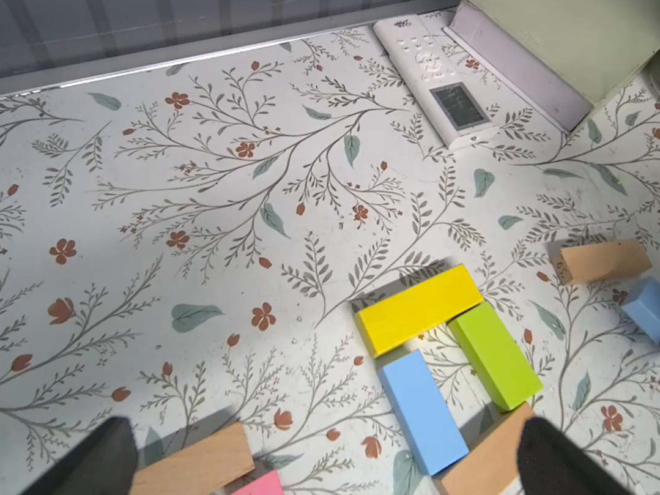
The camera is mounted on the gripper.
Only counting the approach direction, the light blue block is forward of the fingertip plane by 15.1 cm.
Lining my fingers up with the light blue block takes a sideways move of 22.4 cm to the right.
